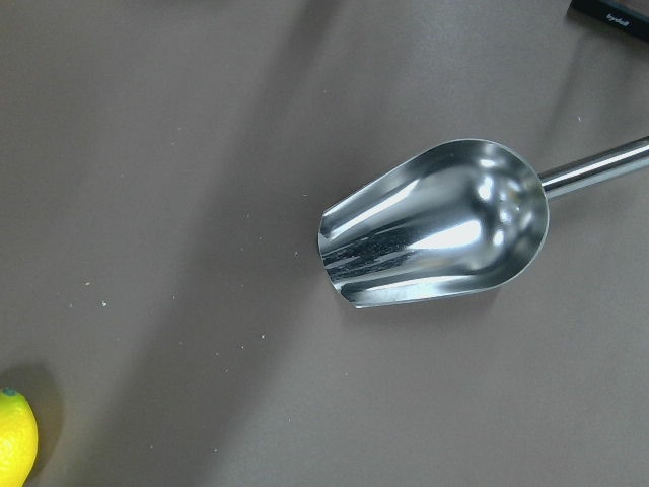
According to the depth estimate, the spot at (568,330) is 327 millimeters from the camera.
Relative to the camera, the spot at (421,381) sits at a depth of 328 millimeters.
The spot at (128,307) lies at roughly 338 millimeters from the camera.
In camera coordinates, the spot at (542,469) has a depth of 322 millimeters.
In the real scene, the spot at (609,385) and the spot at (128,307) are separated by 343 millimeters, point to point.
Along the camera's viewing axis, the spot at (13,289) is 341 millimeters out.
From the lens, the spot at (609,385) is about 324 millimeters away.
